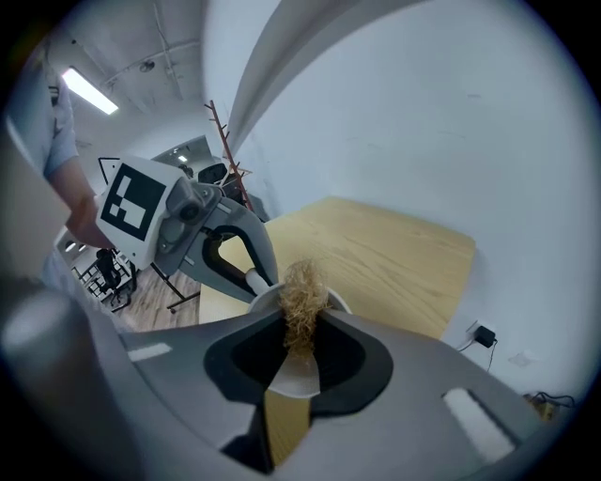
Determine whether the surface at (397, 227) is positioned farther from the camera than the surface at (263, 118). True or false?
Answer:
false
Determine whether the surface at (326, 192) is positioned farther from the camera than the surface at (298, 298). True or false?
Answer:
true
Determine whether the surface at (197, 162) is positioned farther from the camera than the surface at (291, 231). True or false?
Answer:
true
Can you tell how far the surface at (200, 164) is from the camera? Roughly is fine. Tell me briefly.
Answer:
Roughly 2953 millimeters from the viewpoint.
